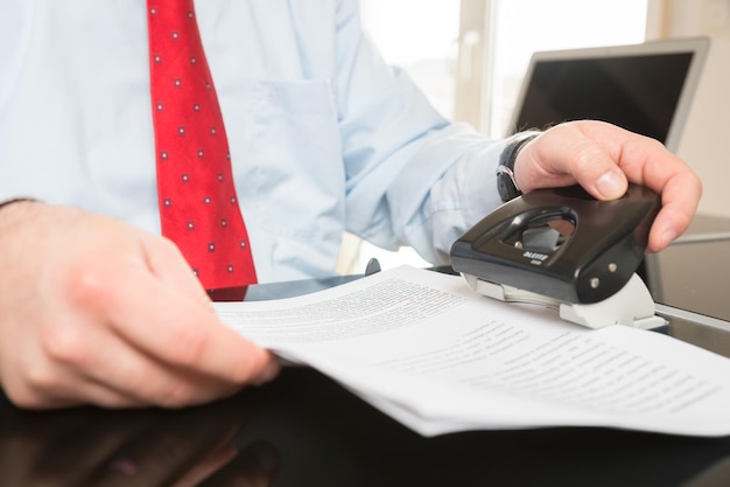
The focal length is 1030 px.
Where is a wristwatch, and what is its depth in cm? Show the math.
Pixel: (509, 167)
Edges: (502, 200), (523, 133)
Apparent span = sqrt((523 - 502)^2 + (200 - 133)^2) = 70 px
Actual span ≈ 5.1 cm
Distance = focal length * actual span / apparent span = 1030 * 5.1 / 70 = 75.0 cm
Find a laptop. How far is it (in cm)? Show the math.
Pixel: (615, 87)
Edges: (519, 96), (699, 79)
Apparent span = sqrt((699 - 519)^2 + (96 - 79)^2) = 181 px
Actual span ≈ 19.4 cm
Distance = focal length * actual span / apparent span = 1030 * 19.4 / 181 = 110.4 cm
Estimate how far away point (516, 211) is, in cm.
62.5
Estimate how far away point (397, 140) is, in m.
0.958
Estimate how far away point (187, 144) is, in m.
0.789
